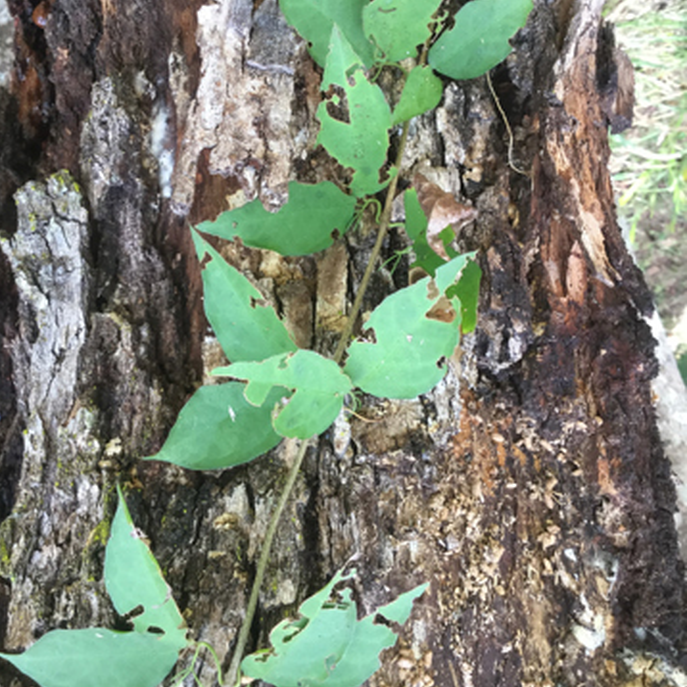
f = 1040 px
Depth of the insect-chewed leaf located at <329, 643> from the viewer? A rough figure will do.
15 inches.
